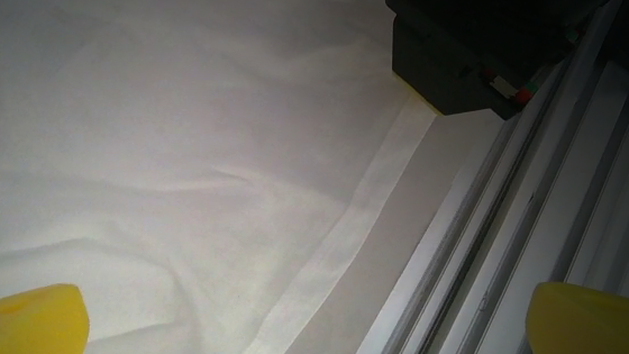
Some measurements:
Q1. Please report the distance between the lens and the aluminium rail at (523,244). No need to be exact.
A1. Around 10 in

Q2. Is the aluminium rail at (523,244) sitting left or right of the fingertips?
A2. Right

